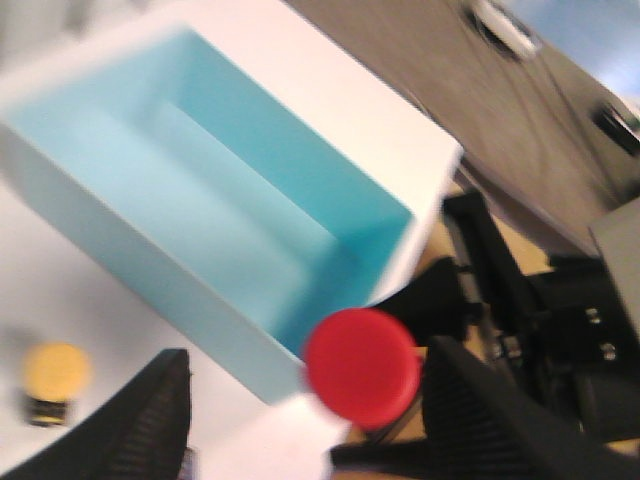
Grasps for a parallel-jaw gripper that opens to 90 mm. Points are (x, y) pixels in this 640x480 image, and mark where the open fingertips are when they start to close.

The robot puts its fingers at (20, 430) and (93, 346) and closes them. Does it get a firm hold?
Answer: Yes

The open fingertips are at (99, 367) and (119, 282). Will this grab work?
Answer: No

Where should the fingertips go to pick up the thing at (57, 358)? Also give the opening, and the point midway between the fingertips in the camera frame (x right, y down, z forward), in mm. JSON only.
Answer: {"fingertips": [[7, 375], [97, 387]], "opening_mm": 56, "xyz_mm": [-180, 111, 334]}

